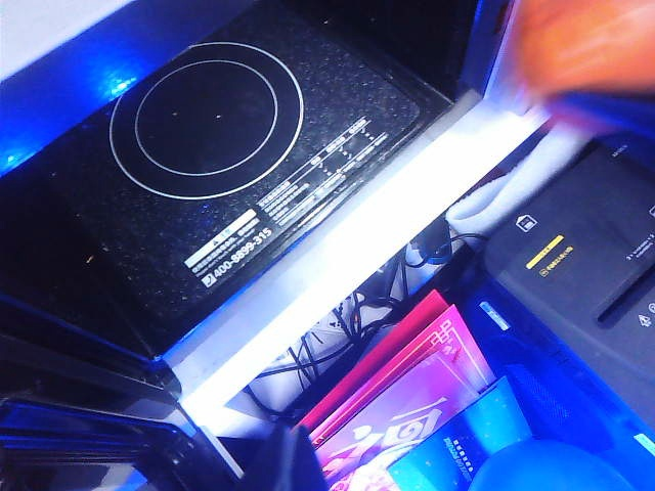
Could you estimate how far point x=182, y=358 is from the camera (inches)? 13.0 in.
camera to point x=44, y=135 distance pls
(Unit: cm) 14.8 cm.
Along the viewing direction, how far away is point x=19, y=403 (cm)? 16.7 cm.
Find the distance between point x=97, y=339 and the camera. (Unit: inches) 9.6 in.
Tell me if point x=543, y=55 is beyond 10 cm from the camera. Yes.
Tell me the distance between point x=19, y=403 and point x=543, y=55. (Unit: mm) 227 mm.
